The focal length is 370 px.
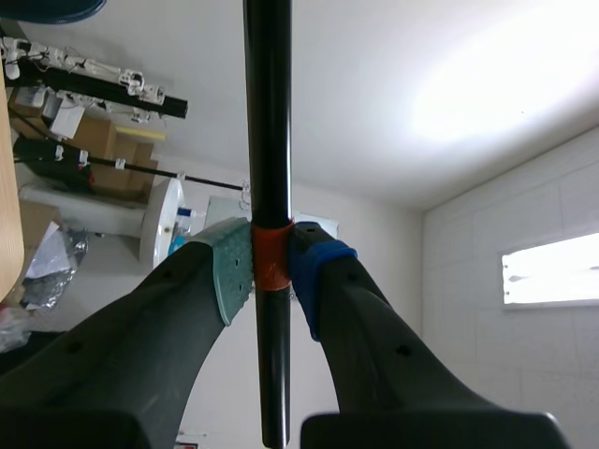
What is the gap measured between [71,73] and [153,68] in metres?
0.331

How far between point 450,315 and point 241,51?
2.052 meters

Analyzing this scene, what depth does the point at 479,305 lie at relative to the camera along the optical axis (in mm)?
2216

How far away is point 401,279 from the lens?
282.5cm

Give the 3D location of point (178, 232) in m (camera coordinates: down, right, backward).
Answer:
(0.064, -0.806, -2.329)

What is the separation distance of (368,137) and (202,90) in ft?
2.912

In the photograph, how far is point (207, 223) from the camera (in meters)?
2.459

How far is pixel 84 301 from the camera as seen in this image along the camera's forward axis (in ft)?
7.068

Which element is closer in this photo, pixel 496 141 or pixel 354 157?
pixel 496 141

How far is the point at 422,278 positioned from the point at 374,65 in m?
1.873

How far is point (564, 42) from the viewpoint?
1.261 metres

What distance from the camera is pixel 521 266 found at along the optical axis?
1970 mm

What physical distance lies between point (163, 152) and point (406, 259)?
1.947 m

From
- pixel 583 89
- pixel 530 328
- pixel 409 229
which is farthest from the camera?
pixel 409 229

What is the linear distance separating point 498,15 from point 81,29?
5.037ft

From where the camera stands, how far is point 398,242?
2901mm

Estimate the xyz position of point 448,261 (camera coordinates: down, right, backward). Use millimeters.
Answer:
(276, 1016, -2584)

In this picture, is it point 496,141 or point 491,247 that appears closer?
point 496,141

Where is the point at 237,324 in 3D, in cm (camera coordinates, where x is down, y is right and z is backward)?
(66.6, -44.4, -239.8)

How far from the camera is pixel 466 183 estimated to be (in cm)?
242.2

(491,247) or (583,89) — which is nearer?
(583,89)

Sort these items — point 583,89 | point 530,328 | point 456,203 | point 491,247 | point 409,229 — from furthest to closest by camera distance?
1. point 409,229
2. point 456,203
3. point 491,247
4. point 530,328
5. point 583,89

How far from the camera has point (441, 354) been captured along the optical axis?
2.459m
